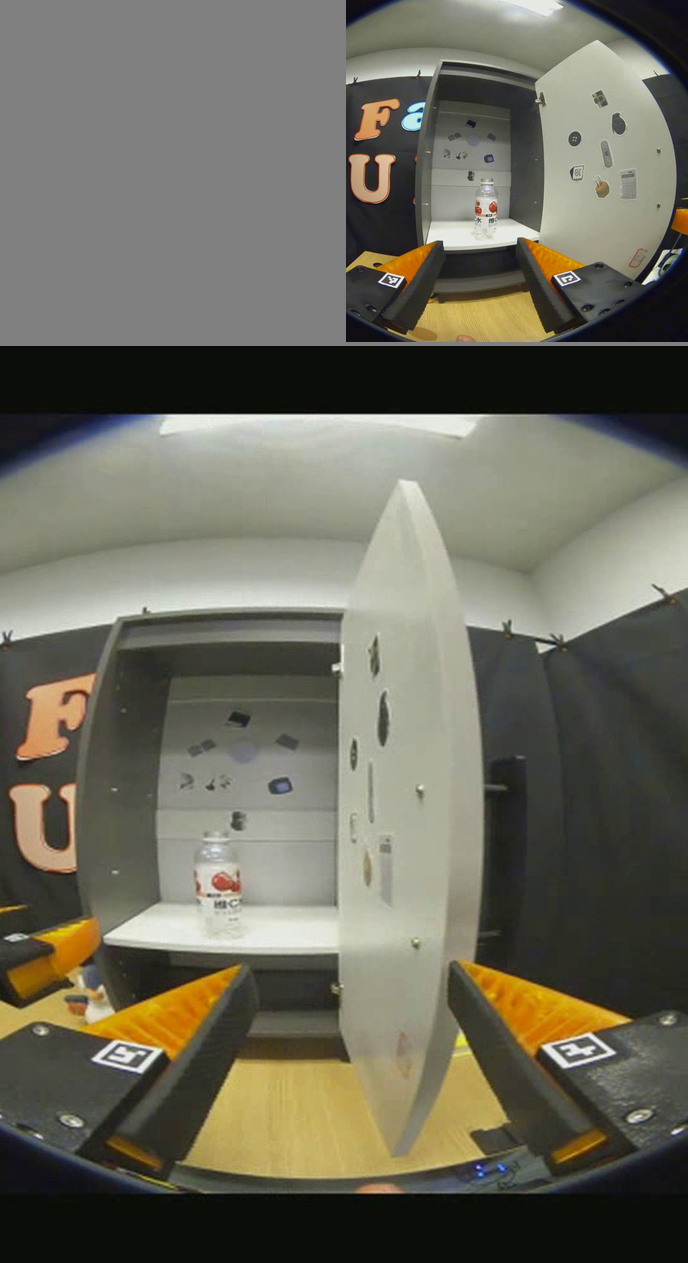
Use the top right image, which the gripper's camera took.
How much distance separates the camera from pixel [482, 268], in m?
0.453 m

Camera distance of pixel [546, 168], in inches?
17.9 in

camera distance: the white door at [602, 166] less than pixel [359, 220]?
yep

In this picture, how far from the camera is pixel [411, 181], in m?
0.621 m

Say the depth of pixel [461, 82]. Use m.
0.422 m

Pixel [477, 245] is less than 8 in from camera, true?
nope

